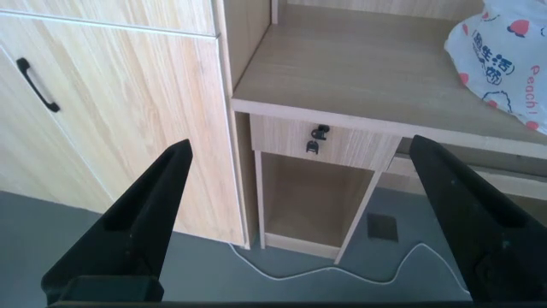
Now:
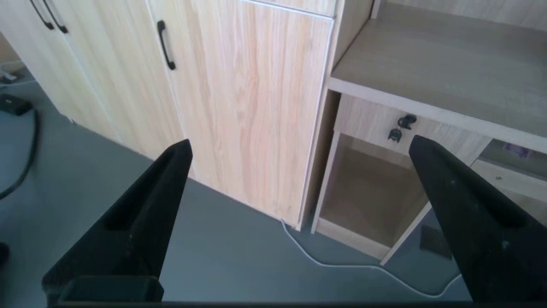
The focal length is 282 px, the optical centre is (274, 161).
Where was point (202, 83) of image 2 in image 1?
[97, 121]
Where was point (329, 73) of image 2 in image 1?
[230, 94]
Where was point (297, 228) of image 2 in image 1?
[247, 247]
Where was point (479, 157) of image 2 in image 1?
[397, 155]
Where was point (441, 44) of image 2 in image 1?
[343, 43]
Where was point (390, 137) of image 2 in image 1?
[308, 149]
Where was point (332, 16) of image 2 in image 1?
[214, 35]
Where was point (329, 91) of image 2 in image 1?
[236, 112]
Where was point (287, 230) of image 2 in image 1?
[236, 251]
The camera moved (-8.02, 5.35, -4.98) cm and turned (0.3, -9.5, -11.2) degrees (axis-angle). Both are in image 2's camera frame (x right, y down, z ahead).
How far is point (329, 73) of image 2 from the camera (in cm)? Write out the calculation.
Match in image 1: (230, 94)
Lens distortion: small
Without the rotation = (230, 94) rotated by (-0.3, 9.5, 11.2) degrees = (290, 93)
Parallax in x = 290 - 329 = -39 px
Pixels from centre = 290 - 274 = 16 px
Depth = (focal length × move right - pixels from centre × move ahead) / parallax = (282 × (-8.02) - 16 × (-4.98)) / (-39) = (-2261.64 - (-79.68)) / (-39) = -2181.96 / (-39) = 55.9 cm
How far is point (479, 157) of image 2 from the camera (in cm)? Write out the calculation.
Match in image 1: (397, 155)
Lens distortion: small
Without the rotation = (397, 155) rotated by (-0.3, 9.5, 11.2) degrees = (456, 187)
Parallax in y = 187 - 157 = 30 px
Pixels from centre = 187 - 161 = 26 px
Depth = (focal length × move down - pixels from centre × move ahead) / parallax = (282 × 5.35 - 26 × (-4.98)) / 30 = (1508.7 - (-129.48)) / 30 = 1638.18 / 30 = 54.6 cm
